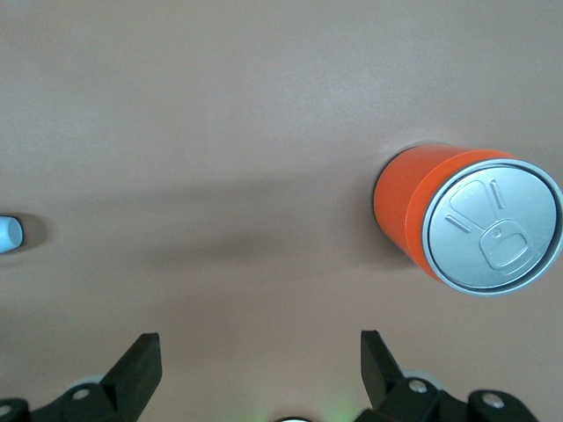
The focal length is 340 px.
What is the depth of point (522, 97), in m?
0.543
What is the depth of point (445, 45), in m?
0.529
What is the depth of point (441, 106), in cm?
55.0
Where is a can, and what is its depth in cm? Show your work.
Position in the image: (473, 214)
Edges: (460, 290), (475, 149)
Size in the image = sqrt((475 - 460)^2 + (290 - 149)^2) = 142 px
Real size ≈ 16.8 cm
Distance from the camera = focal length * real size / size in the image = 340 * 16.8 / 142 = 40.2 cm
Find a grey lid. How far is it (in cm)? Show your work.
Position in the image: (491, 228)
Edges: (492, 160), (492, 294)
Size in the image = 294 - 160 = 134 px
Real size ≈ 16.1 cm
Distance from the camera = focal length * real size / size in the image = 340 * 16.1 / 134 = 40.9 cm
